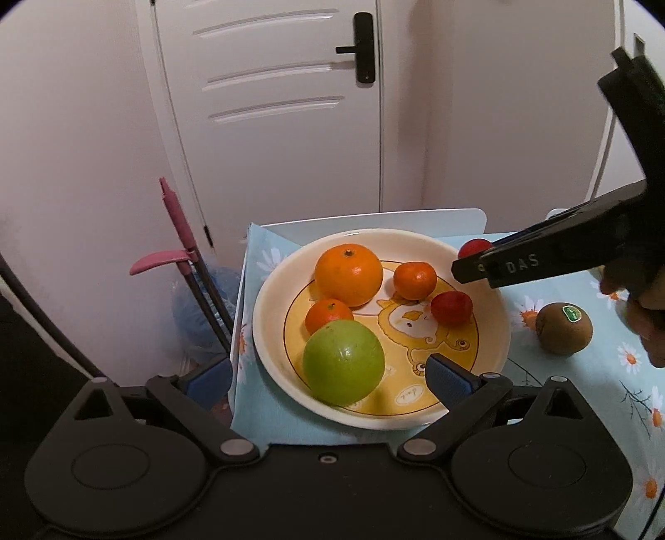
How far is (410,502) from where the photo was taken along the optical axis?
4.5 centimetres

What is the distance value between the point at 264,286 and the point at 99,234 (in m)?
0.653

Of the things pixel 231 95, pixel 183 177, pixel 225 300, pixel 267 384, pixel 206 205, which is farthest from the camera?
pixel 206 205

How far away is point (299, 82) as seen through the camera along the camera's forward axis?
90.4 centimetres

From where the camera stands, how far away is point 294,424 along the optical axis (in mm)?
198

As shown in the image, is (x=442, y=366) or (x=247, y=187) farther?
(x=247, y=187)

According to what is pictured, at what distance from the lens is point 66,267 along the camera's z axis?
486 millimetres

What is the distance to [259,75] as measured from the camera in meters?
0.867

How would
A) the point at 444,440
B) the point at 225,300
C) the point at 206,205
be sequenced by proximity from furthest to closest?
1. the point at 206,205
2. the point at 225,300
3. the point at 444,440

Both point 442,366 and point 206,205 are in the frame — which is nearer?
point 442,366

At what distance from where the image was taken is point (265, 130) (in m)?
1.013

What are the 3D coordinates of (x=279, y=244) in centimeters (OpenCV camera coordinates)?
(-4.9, -4.3, 30.8)

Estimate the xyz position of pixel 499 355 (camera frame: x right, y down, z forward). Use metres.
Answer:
(0.120, 0.048, 0.190)

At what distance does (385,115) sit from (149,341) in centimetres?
112.3

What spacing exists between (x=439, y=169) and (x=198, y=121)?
913mm

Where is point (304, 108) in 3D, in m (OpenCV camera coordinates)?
(-0.086, -0.640, 0.972)

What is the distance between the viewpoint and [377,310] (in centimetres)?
26.5

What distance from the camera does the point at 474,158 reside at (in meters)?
0.790

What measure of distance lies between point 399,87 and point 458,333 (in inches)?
41.10

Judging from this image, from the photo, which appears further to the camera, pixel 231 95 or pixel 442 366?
pixel 231 95

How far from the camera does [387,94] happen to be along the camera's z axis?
37.41 inches

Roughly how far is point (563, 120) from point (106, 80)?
3.649 ft

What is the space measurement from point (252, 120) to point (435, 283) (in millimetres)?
1011
